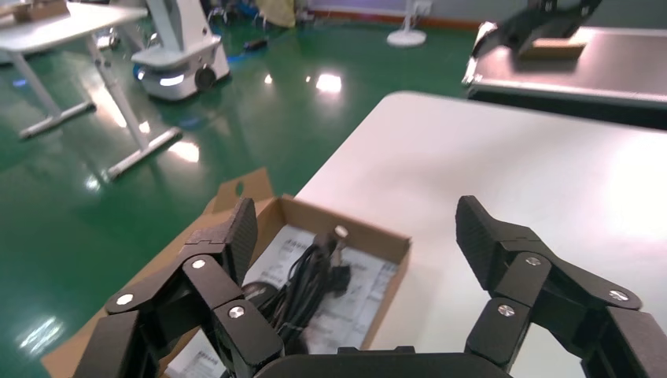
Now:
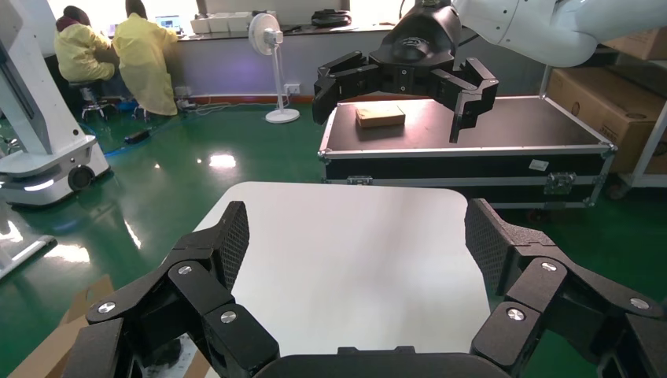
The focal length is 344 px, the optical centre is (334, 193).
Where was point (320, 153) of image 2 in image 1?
[465, 80]
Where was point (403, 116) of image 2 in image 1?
[580, 48]
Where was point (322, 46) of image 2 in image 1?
out of view
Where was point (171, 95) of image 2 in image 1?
[291, 4]
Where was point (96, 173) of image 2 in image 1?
[218, 76]
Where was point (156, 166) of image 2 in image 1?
[268, 78]
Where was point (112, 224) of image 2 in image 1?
[227, 128]
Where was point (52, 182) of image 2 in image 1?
[182, 78]
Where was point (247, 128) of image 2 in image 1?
[364, 49]
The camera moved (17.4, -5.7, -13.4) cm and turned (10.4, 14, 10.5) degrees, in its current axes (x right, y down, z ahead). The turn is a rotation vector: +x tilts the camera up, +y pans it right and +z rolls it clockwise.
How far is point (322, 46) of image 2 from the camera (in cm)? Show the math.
In image 1: out of view, so can't triangulate
Depth ≈ 365.9 cm
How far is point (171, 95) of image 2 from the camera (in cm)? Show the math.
In image 1: (291, 4)
Lens distortion: small
Corrected for the turn = (291, 4) rotated by (-10.4, -14, -10.5) degrees = (179, 87)
Shift in x = 179 - 171 = 8 px, too small to triangulate
Depth ≈ 398.9 cm
